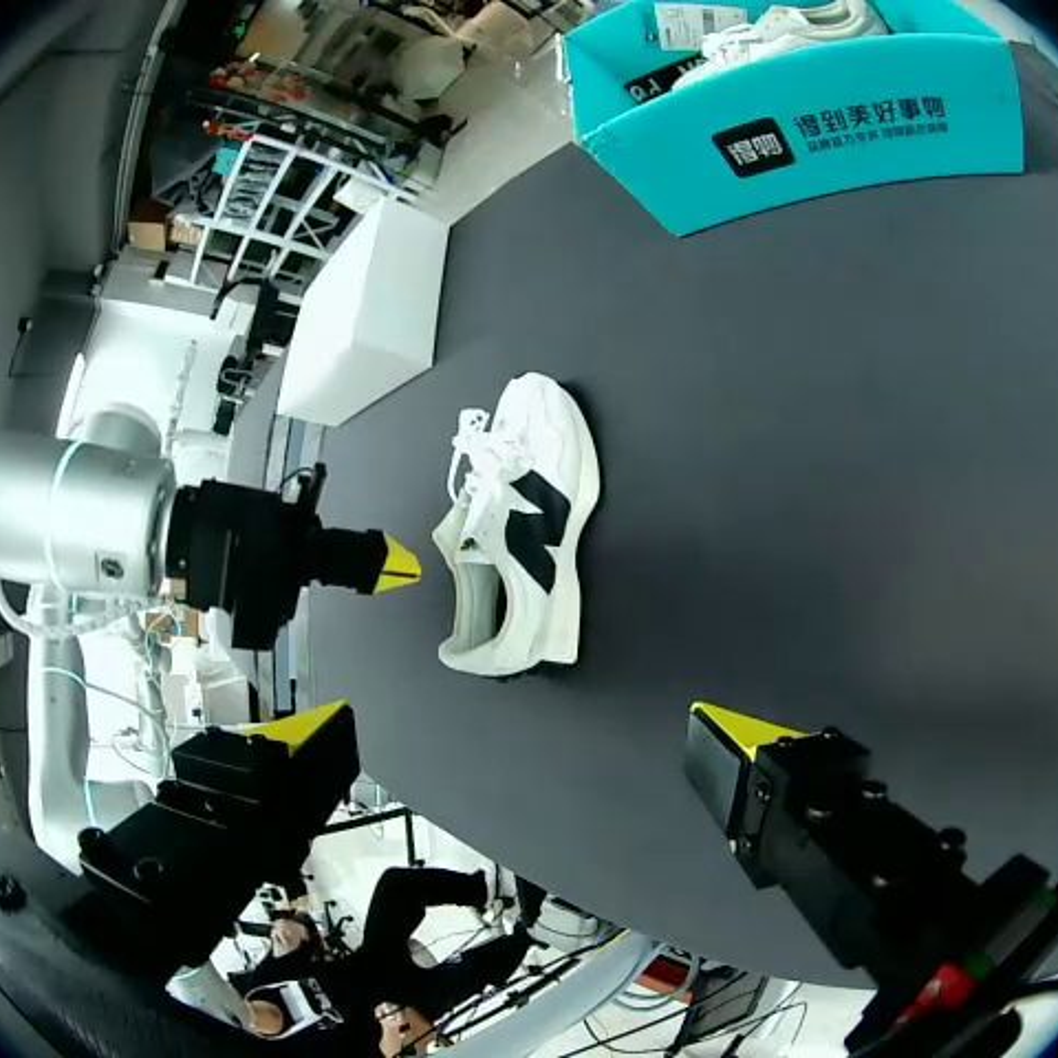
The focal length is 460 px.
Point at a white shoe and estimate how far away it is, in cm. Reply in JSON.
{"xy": [508, 534], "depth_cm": 38.1}
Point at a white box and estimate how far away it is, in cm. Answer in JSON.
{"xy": [366, 325], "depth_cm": 57.3}
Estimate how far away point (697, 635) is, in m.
0.344
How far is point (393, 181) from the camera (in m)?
2.558
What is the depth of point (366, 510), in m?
0.775
